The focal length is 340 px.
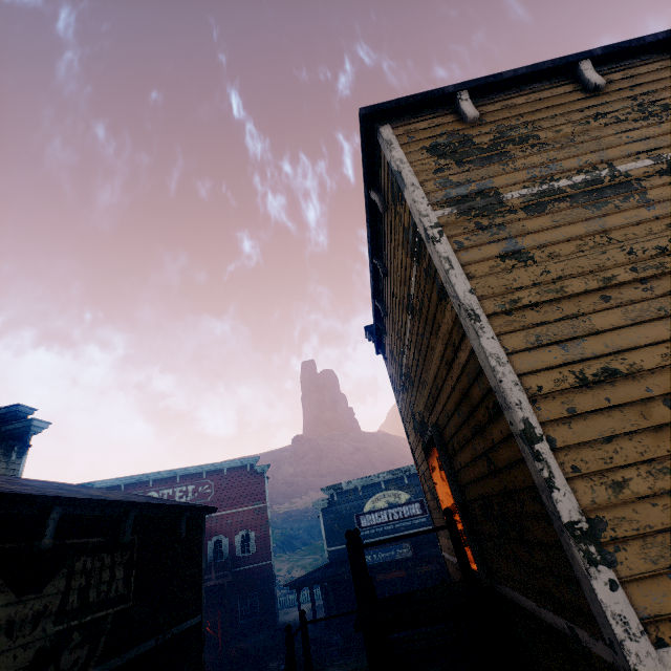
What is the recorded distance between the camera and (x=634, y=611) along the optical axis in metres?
2.13

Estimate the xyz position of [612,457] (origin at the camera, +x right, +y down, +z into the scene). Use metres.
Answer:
(2.11, 0.93, 2.55)

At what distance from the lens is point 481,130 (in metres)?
4.61

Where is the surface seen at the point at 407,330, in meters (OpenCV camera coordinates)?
(1.38, -0.09, 6.44)

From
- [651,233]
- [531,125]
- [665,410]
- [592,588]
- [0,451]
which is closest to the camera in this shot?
[592,588]

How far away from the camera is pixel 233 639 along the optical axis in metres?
23.1

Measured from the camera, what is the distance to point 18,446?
12.6 metres

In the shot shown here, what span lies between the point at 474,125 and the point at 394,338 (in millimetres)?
4748

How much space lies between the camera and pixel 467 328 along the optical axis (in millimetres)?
3334

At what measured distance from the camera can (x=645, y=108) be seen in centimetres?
439

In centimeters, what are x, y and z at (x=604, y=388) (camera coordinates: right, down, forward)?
(225, 44, 281)

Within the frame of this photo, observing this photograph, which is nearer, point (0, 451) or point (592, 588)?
point (592, 588)

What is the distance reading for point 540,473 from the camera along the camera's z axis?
2561 mm

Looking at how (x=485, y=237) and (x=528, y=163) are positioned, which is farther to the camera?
(x=528, y=163)

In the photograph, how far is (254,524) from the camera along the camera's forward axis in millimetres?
26922

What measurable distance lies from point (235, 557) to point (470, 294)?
29.5 meters

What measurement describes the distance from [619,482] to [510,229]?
2.60 meters

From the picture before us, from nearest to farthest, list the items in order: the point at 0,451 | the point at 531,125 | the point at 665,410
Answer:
the point at 665,410
the point at 531,125
the point at 0,451

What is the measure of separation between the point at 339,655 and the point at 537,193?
78.9 ft

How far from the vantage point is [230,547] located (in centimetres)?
2578

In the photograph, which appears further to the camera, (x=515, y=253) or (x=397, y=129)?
(x=397, y=129)

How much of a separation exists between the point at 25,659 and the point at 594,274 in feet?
24.8

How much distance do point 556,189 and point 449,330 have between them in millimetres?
2075
